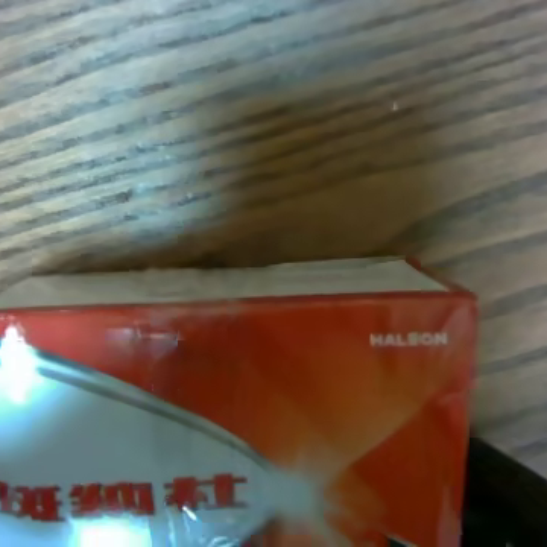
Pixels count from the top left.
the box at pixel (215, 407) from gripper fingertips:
3.5cm
